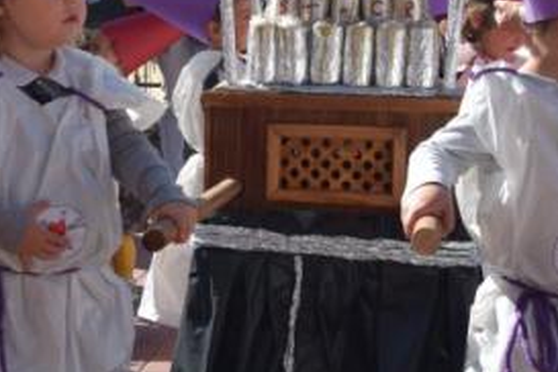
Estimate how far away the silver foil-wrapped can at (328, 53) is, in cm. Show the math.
Opposite edges: (327, 20), (325, 85)
True size: about 16.5 cm
Size in the image = sqrt((327 - 325)^2 + (85 - 20)^2) = 65 px
Focal length: about 1500 px
Depth = focal length * true size / size in the image = 1500 * 16.5 / 65 = 380.8 cm
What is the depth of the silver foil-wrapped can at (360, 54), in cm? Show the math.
Opposite edges: (360, 21), (356, 87)
True size: about 16.6 cm
Size in the image = sqrt((360 - 356)^2 + (87 - 21)^2) = 66 px
Depth = focal length * true size / size in the image = 1500 * 16.6 / 66 = 377.3 cm
